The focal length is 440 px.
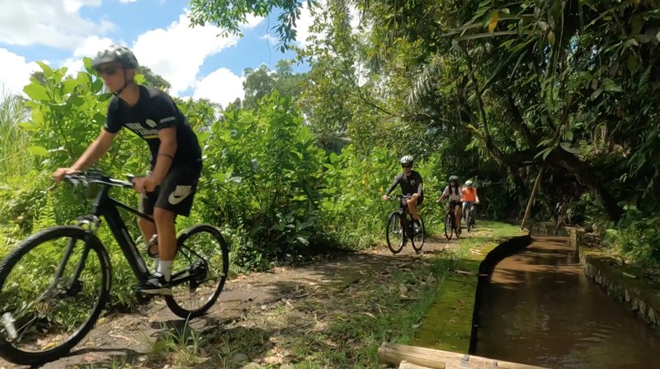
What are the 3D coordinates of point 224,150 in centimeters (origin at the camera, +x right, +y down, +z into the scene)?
(-121, -39, 506)

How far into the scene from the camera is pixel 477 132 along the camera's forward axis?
955 cm

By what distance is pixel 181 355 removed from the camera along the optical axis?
251cm

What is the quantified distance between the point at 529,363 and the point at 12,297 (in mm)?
3775

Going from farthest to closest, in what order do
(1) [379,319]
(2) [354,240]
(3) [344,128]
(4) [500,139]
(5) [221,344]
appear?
(3) [344,128]
(4) [500,139]
(2) [354,240]
(1) [379,319]
(5) [221,344]

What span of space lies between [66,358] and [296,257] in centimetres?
321

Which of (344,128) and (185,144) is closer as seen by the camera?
(185,144)

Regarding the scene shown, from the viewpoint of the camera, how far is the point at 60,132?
142 inches

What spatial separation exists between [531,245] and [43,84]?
1220 centimetres

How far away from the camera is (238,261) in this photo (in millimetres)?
4961

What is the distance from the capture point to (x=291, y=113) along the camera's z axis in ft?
17.9

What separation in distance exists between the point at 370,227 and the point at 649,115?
4.61m

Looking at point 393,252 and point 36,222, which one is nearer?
point 36,222

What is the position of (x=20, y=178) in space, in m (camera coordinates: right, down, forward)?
(-2.83, -0.05, 4.02)

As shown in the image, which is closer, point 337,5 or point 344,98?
point 337,5

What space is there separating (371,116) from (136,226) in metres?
9.95

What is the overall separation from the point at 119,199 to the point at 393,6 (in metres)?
3.40

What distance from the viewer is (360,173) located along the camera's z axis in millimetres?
8570

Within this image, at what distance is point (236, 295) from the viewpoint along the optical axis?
395 cm

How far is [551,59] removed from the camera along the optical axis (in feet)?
11.3

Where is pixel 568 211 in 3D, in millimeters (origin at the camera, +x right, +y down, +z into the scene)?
(9024, 1032, 16688)

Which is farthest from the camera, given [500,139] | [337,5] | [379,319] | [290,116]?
[500,139]

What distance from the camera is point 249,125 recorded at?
5.21 metres
